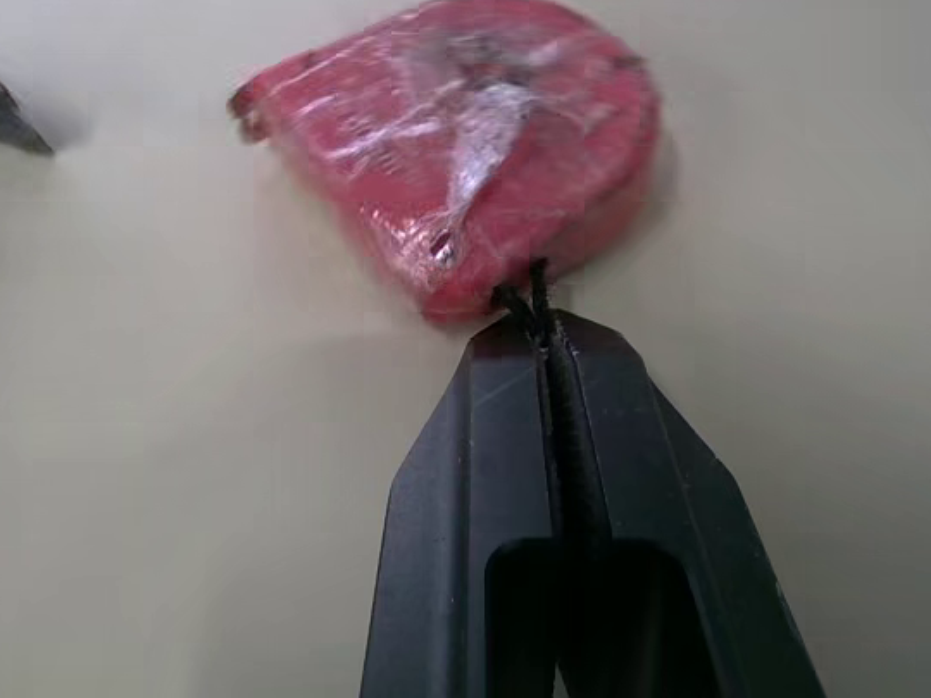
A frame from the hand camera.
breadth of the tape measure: 6cm
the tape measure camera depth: 10cm
